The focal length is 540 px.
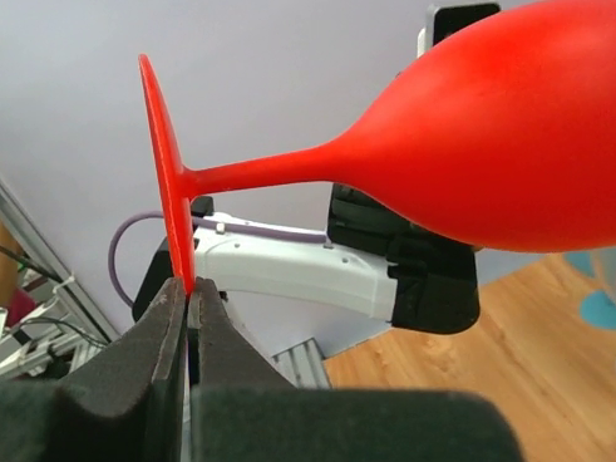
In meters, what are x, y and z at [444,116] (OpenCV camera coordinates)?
(0.035, -0.030, 0.150)

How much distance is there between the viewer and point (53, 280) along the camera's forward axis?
2.646 feet

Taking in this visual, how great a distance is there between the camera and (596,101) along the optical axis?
0.15 m

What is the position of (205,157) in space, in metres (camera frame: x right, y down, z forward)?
(-0.155, -0.110, 0.793)

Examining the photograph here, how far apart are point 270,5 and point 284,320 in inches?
20.42

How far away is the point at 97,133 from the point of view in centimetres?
74.2

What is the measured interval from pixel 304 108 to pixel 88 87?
31.0cm

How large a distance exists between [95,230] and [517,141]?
0.76 m

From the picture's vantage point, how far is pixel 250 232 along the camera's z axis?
0.48 metres

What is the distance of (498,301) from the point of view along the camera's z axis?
0.89 meters

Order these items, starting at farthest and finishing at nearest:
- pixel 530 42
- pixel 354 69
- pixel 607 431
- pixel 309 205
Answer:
pixel 309 205
pixel 354 69
pixel 607 431
pixel 530 42

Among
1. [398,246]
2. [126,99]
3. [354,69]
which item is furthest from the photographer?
[354,69]

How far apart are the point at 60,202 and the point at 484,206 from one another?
0.75 metres

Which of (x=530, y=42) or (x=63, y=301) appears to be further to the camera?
(x=63, y=301)

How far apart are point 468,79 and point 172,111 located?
66.0 centimetres

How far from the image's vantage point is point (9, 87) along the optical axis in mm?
687

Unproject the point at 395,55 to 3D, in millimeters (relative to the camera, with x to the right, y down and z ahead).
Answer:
(121, -248, 789)

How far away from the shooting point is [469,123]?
0.489ft

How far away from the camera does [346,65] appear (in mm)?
780

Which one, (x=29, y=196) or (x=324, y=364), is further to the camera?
(x=324, y=364)

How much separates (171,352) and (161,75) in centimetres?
70.5

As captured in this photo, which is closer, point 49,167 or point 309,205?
point 49,167

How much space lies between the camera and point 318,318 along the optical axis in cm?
97.0
